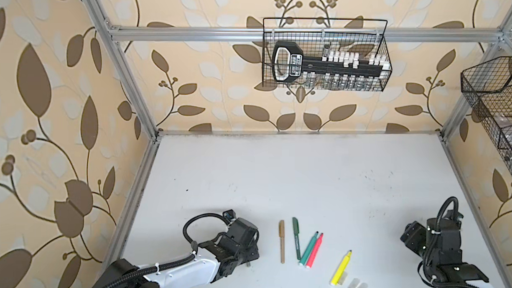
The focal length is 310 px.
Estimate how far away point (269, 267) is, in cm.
89.4
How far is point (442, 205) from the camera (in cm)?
65.9
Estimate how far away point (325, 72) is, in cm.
86.7
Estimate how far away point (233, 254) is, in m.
0.698
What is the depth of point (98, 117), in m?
0.921
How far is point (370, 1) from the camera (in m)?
0.875
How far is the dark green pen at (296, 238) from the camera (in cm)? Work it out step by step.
Endpoints: (295, 217), (298, 258)
Actual span ≈ 12.8 cm
Span in the image = √((298 - 295)² + (258 - 217)²) = 41 px
Depth = focal length · actual span / span in the image = 310 · 12.8 / 41 = 96.8 cm
